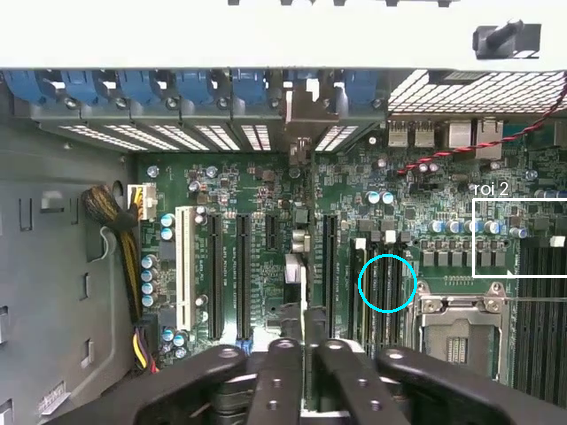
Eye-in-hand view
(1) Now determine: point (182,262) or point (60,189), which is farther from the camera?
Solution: point (182,262)
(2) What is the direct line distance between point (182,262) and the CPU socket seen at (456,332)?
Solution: approximately 203 millimetres
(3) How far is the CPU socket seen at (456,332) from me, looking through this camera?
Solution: approximately 252 millimetres
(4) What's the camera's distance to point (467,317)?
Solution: approximately 250 millimetres
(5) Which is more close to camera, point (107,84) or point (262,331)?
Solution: point (107,84)
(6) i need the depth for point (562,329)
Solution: approximately 254 millimetres
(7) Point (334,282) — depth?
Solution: approximately 248 millimetres
